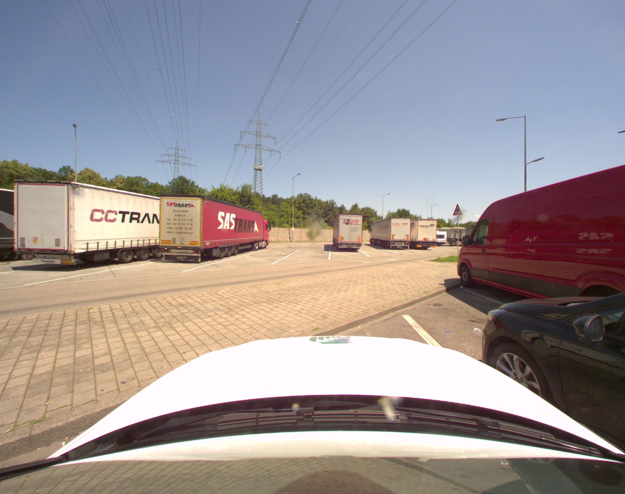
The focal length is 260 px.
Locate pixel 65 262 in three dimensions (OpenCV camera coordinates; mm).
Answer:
(-11289, 692, 12427)

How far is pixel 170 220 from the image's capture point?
1560 centimetres

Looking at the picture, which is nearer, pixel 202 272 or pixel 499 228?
pixel 499 228

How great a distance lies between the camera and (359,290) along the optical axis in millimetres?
7078

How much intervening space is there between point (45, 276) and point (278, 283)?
34.4ft

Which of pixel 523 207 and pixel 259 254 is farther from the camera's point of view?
pixel 259 254

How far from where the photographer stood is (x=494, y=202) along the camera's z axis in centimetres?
636

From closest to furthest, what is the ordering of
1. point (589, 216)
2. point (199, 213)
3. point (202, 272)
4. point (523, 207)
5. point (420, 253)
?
point (589, 216) < point (523, 207) < point (202, 272) < point (199, 213) < point (420, 253)

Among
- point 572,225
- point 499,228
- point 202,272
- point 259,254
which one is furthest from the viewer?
point 259,254

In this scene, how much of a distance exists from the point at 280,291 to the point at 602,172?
21.5ft

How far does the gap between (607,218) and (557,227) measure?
88 centimetres

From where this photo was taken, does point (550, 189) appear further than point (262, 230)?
No

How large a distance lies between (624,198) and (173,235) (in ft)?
57.6

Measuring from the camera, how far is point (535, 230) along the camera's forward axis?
15.7 ft

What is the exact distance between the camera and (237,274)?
11.3 m

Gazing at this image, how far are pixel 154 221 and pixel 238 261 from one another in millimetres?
6048

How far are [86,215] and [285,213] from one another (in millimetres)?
39543

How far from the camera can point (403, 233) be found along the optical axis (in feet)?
103

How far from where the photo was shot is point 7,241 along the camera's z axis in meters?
15.2

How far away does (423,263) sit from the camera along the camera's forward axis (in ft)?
44.6

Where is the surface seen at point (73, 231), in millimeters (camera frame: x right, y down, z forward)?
(-10750, -708, 12190)

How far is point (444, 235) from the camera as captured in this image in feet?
143

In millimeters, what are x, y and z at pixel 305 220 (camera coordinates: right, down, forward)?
(-1382, -5858, 56062)
